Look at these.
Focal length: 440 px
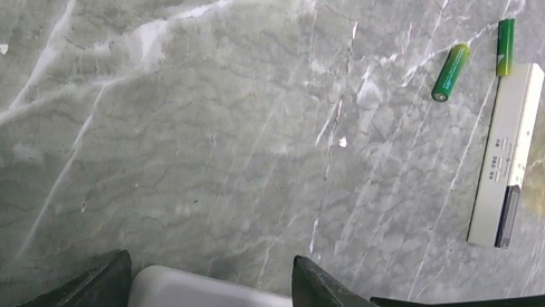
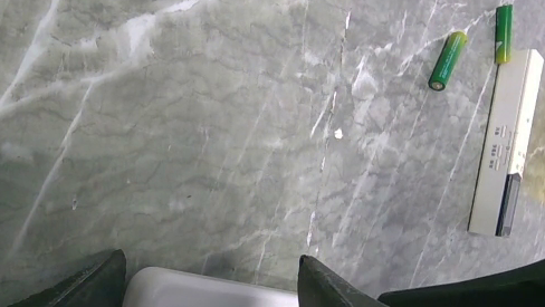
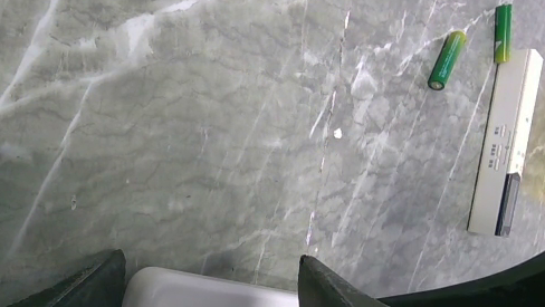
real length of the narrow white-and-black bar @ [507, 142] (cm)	14.9
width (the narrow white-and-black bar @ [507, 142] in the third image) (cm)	3.2
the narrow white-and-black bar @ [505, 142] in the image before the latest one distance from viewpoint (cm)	34.8
